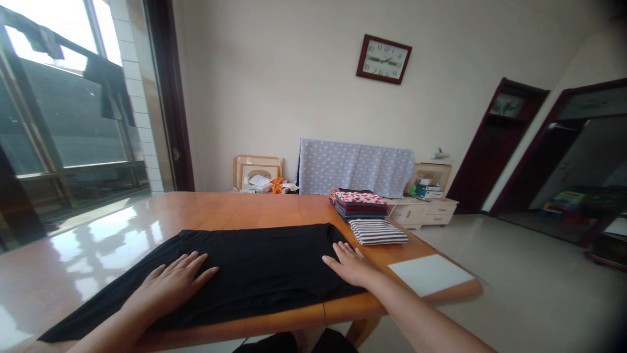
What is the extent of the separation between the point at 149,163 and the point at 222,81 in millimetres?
1164

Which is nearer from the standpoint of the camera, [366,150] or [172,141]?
[172,141]

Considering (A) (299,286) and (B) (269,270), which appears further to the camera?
(B) (269,270)

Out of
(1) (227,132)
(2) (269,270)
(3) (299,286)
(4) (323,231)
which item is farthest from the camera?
(1) (227,132)

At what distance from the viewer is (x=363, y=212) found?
675 millimetres

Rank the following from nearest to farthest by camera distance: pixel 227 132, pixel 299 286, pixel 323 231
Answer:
pixel 299 286 → pixel 323 231 → pixel 227 132

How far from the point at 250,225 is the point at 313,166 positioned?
1.056 metres

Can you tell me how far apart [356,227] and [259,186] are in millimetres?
1222

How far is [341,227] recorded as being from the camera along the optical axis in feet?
2.118

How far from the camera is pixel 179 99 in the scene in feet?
3.793

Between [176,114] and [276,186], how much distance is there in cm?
106.3

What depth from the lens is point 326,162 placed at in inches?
61.37

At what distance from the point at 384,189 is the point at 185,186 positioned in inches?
81.26

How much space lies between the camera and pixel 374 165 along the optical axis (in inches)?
68.15

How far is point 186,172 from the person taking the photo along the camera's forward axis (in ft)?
4.604

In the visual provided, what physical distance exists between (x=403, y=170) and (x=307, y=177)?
1.162 m

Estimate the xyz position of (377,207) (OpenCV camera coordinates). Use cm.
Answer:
(27.0, 15.4, 67.6)

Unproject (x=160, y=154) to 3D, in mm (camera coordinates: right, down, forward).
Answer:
(-1278, -289, 1298)

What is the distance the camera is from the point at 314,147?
4.799 ft

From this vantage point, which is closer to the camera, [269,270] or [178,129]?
[269,270]

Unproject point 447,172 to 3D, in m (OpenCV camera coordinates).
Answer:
(2.025, -0.175, 2.395)

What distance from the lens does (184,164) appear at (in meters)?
1.373

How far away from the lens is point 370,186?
1819mm
